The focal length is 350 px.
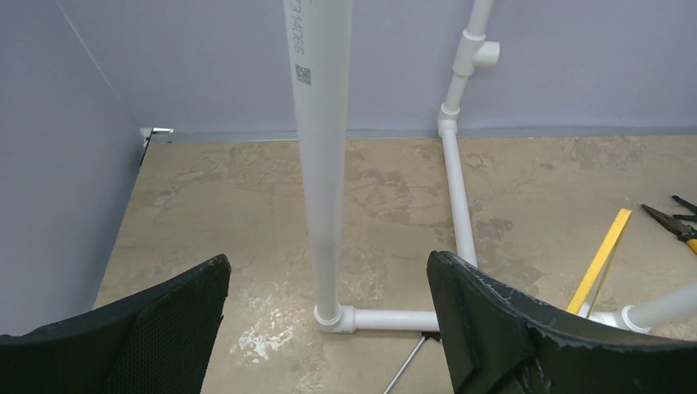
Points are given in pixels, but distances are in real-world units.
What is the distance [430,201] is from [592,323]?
498mm

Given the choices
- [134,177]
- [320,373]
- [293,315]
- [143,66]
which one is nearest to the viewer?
[320,373]

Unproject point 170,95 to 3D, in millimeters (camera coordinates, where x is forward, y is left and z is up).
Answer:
(585, 306, 175)

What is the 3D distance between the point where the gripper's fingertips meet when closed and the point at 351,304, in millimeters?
344

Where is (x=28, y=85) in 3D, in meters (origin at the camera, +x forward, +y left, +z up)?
(0.410, 0.382, 0.134)

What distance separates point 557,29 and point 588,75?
12.6cm

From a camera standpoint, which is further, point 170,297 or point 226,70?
point 226,70

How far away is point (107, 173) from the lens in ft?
1.781

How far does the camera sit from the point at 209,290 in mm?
121

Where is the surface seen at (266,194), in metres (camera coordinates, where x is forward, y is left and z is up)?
(0.563, 0.139, 0.010)

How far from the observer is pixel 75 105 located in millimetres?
481

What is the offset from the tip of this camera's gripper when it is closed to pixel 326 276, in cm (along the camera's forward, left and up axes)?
(16.6, 1.6, -4.3)

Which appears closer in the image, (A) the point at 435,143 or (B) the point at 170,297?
(B) the point at 170,297

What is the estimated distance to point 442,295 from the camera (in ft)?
0.434

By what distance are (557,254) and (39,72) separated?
2.410 ft

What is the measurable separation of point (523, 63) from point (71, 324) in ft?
2.148

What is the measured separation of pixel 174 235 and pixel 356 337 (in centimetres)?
30.2

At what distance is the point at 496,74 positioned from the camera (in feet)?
1.932

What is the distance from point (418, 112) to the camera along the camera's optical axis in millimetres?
640

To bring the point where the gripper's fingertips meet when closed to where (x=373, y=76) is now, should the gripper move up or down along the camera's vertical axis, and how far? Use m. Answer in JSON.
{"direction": "up", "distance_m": 0.226}

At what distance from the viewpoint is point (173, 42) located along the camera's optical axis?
511 millimetres

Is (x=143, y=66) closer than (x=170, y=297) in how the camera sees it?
No

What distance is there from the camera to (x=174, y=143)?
61.4 cm

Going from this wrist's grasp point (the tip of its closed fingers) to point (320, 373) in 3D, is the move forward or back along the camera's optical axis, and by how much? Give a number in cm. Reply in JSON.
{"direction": "forward", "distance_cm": 27.7}

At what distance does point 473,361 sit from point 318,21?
4.73 inches

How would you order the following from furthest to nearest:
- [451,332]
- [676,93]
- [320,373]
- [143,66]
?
[676,93] → [143,66] → [320,373] → [451,332]

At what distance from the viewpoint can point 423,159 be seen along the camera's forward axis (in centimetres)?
61.5
